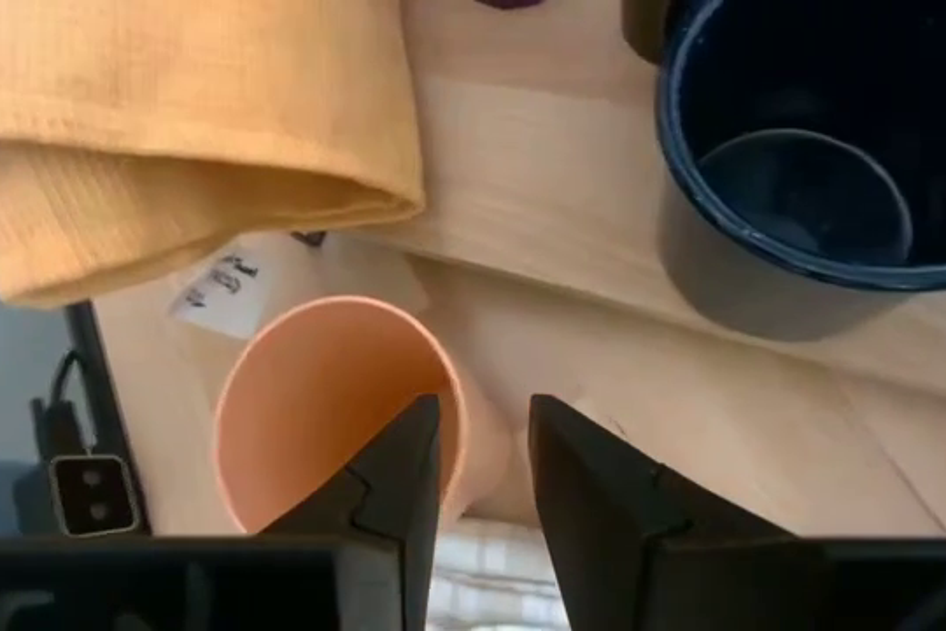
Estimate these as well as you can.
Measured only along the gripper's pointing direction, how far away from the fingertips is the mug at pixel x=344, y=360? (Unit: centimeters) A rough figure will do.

Roughly 8 cm

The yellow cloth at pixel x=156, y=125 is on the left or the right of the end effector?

Left

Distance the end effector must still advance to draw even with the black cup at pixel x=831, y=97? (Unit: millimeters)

Roughly 119 mm

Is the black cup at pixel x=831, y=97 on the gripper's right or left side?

Right

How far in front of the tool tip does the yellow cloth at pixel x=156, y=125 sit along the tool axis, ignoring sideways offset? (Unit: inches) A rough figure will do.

Roughly 3 in

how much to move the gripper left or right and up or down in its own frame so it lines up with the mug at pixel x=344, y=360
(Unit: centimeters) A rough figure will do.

Left: 4 cm, down: 3 cm

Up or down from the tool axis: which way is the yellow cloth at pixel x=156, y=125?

Up

